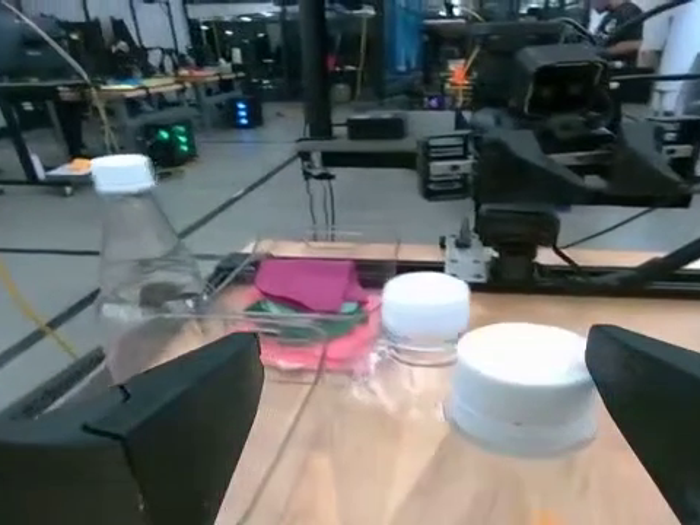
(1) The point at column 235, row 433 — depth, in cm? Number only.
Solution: 8.6
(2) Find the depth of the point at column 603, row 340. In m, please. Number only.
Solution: 0.091
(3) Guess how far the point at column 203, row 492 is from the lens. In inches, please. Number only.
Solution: 2.9
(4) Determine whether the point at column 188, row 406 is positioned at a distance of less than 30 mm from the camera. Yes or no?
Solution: no
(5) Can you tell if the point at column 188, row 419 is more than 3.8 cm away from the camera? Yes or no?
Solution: yes
